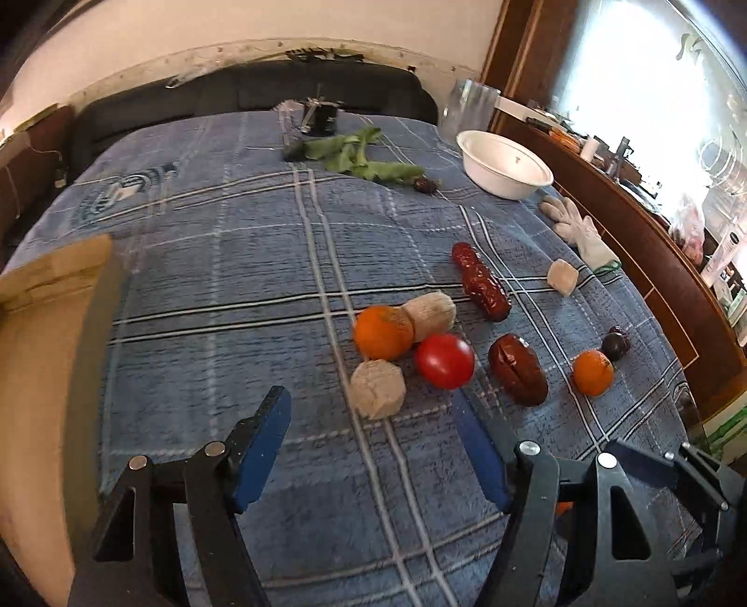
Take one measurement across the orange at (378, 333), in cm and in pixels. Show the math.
Real span: about 3.2 cm
Opposite edges: (354, 333), (414, 333)
Span in pixels = 414 - 354 = 60 px
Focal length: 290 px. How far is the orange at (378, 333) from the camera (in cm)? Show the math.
Distance = focal length * real span / span in pixels = 290 * 3.2 / 60 = 15.5 cm
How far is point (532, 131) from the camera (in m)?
0.716
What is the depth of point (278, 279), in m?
0.182
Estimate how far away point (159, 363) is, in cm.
12.8
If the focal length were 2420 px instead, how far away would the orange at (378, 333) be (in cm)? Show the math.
Distance = focal length * real span / span in pixels = 2420 * 3.2 / 60 = 129.1 cm
